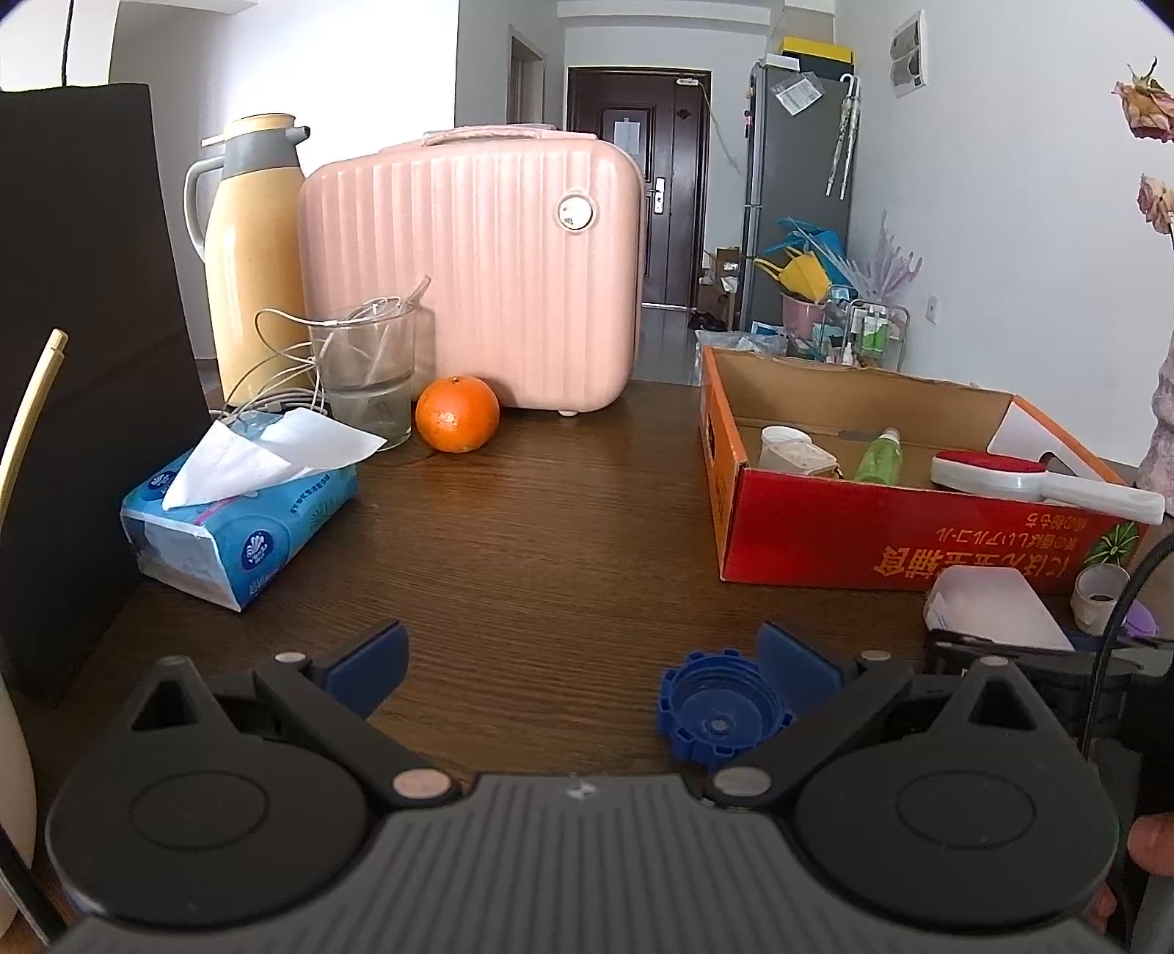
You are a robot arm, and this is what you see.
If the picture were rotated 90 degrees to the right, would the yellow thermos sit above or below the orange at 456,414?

above

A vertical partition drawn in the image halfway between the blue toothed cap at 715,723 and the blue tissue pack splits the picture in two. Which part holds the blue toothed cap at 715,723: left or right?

right

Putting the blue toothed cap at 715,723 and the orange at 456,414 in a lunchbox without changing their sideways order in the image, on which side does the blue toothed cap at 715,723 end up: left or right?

right

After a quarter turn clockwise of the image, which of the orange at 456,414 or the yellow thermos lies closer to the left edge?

the orange

